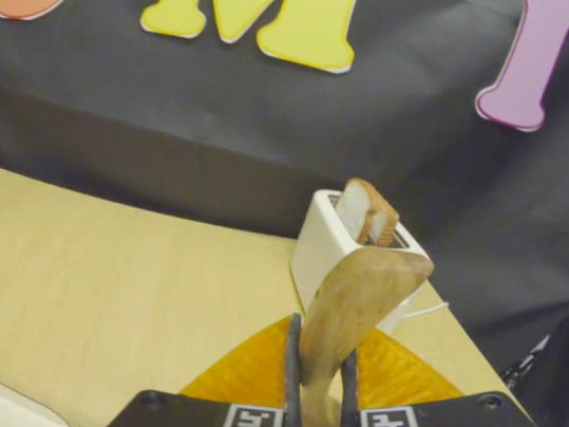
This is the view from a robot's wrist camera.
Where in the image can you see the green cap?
No green cap visible.
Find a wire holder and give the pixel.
No wire holder visible.
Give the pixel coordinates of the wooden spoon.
(348, 304)
